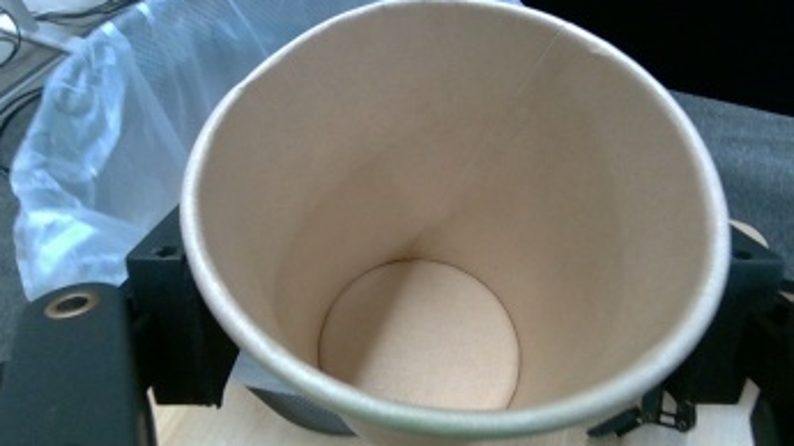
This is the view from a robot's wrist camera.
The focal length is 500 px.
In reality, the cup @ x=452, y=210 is 3.1 inches wide.
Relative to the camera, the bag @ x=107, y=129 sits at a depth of 9.4 inches.
